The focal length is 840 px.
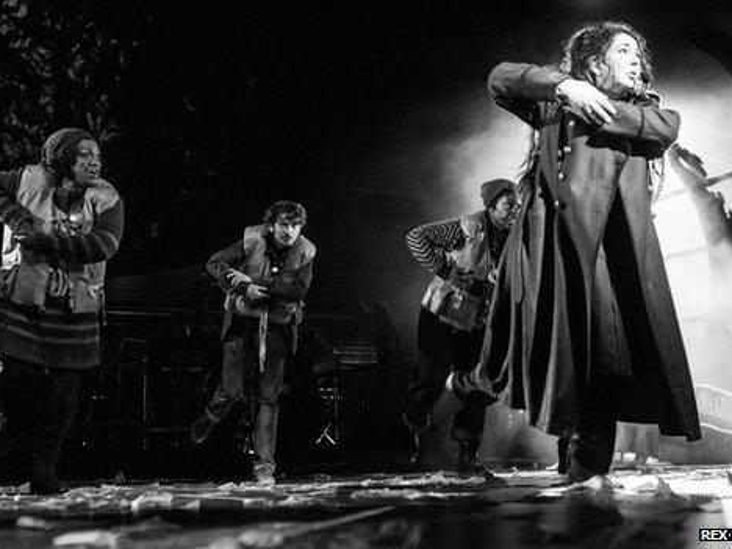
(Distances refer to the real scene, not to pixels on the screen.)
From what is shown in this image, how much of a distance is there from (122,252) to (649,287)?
3271 mm

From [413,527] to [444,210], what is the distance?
7.85 meters

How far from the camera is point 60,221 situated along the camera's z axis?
375 cm

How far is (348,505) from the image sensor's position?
2.73m

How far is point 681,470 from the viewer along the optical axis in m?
5.56

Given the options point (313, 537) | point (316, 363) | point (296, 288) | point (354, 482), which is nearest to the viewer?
point (313, 537)

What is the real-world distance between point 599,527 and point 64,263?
267 centimetres

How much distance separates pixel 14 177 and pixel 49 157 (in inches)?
7.4

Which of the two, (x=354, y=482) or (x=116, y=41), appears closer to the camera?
(x=354, y=482)

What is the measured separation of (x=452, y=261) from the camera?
17.9 ft

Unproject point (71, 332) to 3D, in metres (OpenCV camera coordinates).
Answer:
(-1.34, 0.26, 3.76)

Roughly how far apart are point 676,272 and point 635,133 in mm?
5672

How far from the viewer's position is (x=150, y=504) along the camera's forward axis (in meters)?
2.89

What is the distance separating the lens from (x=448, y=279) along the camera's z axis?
5309mm

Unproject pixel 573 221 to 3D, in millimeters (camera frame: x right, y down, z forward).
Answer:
(775, -199, 3209)

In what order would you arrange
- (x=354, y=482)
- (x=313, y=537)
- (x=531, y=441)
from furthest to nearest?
(x=531, y=441) > (x=354, y=482) > (x=313, y=537)

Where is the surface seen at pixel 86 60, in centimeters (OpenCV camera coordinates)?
(-174, -134, 518)

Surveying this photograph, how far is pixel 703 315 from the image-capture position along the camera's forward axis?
26.2 ft

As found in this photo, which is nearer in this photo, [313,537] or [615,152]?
[313,537]

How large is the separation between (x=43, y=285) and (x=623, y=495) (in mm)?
2506

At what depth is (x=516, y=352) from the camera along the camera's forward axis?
3375 millimetres

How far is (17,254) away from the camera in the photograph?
12.1ft

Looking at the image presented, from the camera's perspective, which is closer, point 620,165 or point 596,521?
point 596,521
